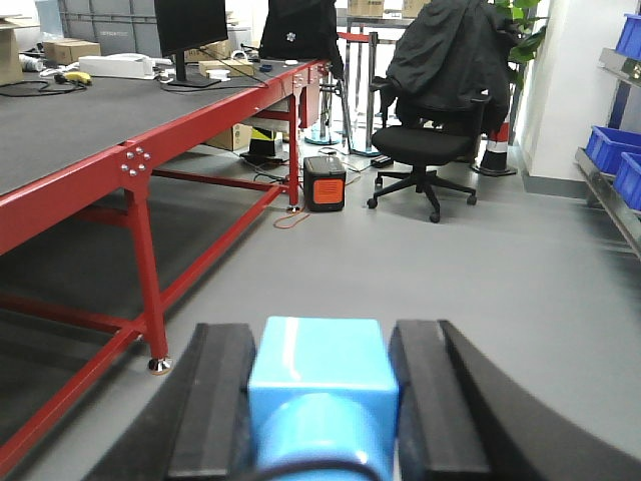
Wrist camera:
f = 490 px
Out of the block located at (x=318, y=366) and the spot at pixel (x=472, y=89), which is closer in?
block located at (x=318, y=366)
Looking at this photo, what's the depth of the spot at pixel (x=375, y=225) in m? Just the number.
2.68
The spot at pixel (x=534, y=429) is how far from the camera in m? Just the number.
0.07
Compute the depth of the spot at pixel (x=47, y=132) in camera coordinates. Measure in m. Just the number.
1.40
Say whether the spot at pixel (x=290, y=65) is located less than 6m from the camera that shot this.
yes
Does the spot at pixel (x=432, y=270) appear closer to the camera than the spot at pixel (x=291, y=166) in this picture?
yes
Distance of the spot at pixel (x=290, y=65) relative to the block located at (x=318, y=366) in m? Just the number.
2.72
